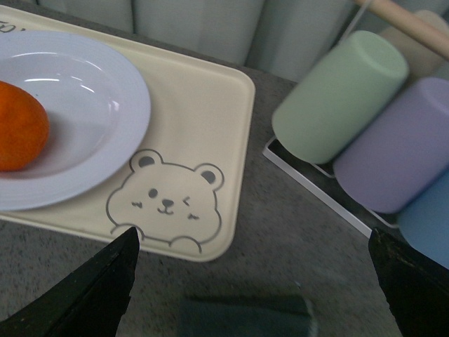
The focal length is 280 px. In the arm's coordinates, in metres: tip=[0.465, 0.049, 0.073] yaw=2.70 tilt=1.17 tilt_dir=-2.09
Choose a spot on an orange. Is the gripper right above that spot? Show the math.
Orange: at (24, 119)
Going straight down, the gripper lands at: (194, 315)
Error right in the image ≈ -0.164 m
Error up in the image ≈ 0.134 m
Image right, in the arm's axes = (cos(yaw), sin(yaw)) = (cos(2.70), sin(2.70)) = (-0.904, 0.427)
Image up, in the arm's axes = (-sin(yaw), cos(yaw)) = (-0.427, -0.904)
Move = error right × image right + error up × image up = -0.164 × (-0.904, 0.427) + 0.134 × (-0.427, -0.904) = (0.091, -0.191) m
New position = tip + move = (0.465, 0.049) + (0.091, -0.191) = (0.556, -0.142) m
Length of the move = √(0.091² + (-0.191)²) = 0.212 m
Lined up (within 0.02 m)? 0.212 ≥ 0.02, so no
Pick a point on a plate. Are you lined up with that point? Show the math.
Plate: at (92, 93)
Going straight down, the gripper lands at: (194, 315)
Error right in the image ≈ -0.145 m
Error up in the image ≈ 0.238 m
Image right, in the arm's axes = (cos(yaw), sin(yaw)) = (cos(2.70), sin(2.70)) = (-0.904, 0.427)
Image up, in the arm's axes = (-sin(yaw), cos(yaw)) = (-0.427, -0.904)
Move = error right × image right + error up × image up = -0.145 × (-0.904, 0.427) + 0.238 × (-0.427, -0.904) = (0.029, -0.277) m
New position = tip + move = (0.465, 0.049) + (0.029, -0.277) = (0.494, -0.228) m
Length of the move = √(0.029² + (-0.277)²) = 0.279 m
Lined up (within 0.02 m)? 0.279 ≥ 0.02, so no
